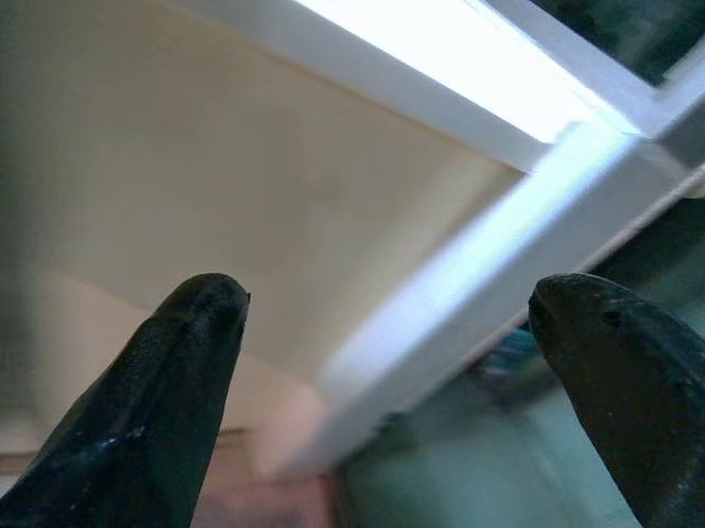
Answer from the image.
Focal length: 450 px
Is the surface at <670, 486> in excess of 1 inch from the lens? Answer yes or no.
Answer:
yes
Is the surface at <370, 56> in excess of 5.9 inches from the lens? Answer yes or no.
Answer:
yes
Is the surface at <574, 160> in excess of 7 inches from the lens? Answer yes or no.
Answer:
yes
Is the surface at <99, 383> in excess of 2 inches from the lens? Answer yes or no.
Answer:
yes
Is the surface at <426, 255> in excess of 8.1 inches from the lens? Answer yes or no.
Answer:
yes
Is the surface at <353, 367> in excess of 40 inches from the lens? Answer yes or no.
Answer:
no
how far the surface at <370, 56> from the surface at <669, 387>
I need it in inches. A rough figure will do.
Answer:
approx 11 inches
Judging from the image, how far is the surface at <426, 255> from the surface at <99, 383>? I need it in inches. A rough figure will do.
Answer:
About 18 inches apart.
